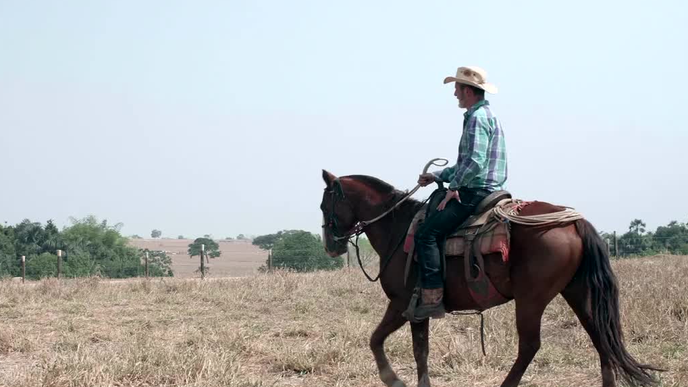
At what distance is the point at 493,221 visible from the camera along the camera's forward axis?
19.6 feet

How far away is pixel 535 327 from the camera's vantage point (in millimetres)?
5826

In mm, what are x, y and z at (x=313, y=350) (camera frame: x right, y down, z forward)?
(-341, 1764, 8377)

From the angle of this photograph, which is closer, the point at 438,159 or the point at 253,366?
the point at 438,159

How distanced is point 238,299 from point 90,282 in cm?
543

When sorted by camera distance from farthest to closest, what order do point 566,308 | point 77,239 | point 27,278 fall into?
point 77,239 → point 27,278 → point 566,308

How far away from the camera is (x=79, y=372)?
6.89 metres

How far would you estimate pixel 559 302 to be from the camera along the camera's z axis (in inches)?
447

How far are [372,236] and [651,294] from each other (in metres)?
5.91

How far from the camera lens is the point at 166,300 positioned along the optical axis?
15255mm

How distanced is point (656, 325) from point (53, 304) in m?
10.8

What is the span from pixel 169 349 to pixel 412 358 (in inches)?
106

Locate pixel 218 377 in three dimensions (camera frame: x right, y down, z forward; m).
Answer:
(-1.22, 1.78, 7.21)

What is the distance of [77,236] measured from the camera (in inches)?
1940

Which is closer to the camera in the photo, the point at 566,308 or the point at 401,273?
the point at 401,273

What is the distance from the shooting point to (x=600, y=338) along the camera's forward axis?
19.3ft

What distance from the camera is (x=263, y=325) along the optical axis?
11724mm

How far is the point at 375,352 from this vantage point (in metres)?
6.48

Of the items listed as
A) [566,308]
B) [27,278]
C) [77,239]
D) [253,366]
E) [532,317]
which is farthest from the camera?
[77,239]

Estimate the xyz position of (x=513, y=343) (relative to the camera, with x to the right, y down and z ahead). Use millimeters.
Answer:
(2004, 1775, 8932)

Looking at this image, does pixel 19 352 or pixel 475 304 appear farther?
pixel 19 352

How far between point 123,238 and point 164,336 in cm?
5040

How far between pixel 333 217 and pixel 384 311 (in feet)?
21.0
